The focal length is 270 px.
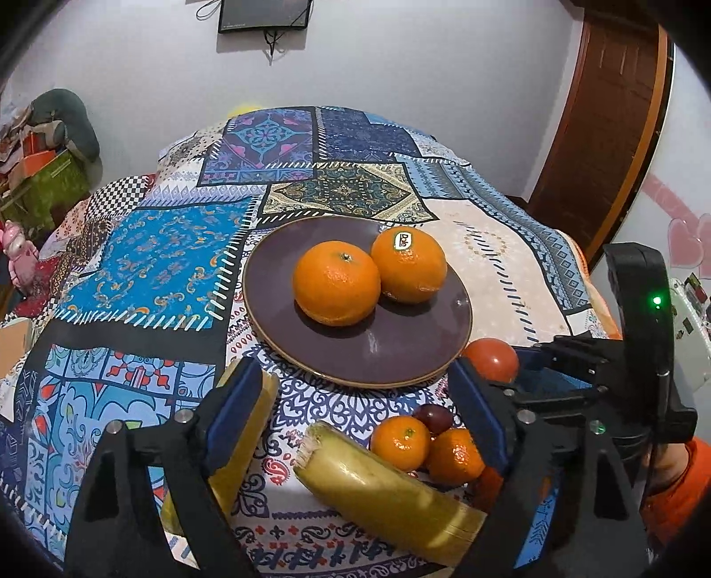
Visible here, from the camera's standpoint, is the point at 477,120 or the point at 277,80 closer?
the point at 277,80

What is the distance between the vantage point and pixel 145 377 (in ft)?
0.47

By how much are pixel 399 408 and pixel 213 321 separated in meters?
0.15

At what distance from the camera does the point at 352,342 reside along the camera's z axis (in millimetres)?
197

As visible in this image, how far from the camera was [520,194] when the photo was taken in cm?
197.2

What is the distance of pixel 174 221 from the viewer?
1.101ft

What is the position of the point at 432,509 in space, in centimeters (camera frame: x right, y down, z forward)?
(3.5, 10.4, 9.2)

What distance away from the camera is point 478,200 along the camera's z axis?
1.416 ft

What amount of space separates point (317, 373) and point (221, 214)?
0.29 metres

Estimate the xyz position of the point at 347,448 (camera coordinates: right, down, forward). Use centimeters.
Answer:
(-0.5, 7.8, 11.5)

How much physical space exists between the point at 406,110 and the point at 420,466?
159.2 cm

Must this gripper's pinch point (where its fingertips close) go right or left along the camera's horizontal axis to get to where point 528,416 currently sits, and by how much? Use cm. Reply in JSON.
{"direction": "right", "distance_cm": 5.4}

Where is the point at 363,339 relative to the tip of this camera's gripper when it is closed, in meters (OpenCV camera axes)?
(0.005, 0.004, 0.071)

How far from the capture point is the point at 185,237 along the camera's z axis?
26.6cm

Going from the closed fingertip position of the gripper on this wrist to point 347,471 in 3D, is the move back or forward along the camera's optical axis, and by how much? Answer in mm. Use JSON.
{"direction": "back", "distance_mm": 25}

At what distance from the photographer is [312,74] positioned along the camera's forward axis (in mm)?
1009

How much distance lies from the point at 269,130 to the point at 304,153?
0.339 ft

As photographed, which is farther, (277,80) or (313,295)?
(277,80)

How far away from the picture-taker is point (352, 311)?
18.2 centimetres

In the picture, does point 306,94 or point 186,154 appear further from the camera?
point 306,94

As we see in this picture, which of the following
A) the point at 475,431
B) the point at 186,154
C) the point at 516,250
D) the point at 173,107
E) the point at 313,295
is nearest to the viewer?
the point at 475,431

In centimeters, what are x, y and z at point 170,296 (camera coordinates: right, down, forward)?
(-16.0, 0.8, 19.6)

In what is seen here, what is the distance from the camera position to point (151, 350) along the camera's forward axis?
158 mm

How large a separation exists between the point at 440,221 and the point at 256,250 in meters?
0.25

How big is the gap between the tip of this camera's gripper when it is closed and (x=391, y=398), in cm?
6.2

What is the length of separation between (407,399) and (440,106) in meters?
1.65

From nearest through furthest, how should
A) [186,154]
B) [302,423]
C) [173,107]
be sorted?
[302,423], [186,154], [173,107]
